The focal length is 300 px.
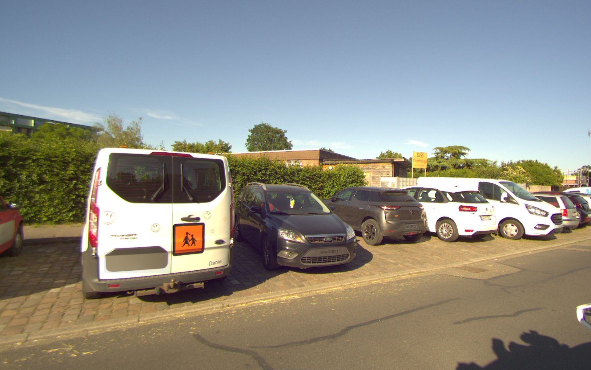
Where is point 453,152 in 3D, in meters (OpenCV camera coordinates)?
(16.82, -3.63, 32.71)

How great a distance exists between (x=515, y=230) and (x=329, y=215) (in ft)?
24.7

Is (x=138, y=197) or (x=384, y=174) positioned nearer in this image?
(x=138, y=197)

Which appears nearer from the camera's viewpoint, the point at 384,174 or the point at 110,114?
the point at 384,174

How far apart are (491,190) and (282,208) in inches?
355

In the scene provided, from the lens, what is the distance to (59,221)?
930 centimetres

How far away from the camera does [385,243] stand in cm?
843

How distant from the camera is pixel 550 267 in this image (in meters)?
6.35

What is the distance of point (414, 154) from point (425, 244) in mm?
10061

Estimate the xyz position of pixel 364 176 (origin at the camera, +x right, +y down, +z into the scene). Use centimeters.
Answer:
(401, -60, 1818)

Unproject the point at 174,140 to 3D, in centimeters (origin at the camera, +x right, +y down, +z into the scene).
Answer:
(-2814, -1024, 6898)

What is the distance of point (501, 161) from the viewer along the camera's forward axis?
2746cm

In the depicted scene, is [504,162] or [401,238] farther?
[504,162]

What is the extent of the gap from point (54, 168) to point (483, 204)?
12786mm

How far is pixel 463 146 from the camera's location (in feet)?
103

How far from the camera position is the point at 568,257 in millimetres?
7367

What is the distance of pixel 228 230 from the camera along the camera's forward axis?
4.28 meters

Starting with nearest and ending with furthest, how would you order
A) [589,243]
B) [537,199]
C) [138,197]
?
[138,197] < [589,243] < [537,199]

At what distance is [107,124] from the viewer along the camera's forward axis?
5486 cm

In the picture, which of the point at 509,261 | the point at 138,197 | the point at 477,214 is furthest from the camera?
the point at 477,214

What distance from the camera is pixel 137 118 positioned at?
59.8 meters

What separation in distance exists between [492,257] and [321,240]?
16.2 feet

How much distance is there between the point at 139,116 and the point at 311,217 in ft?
210
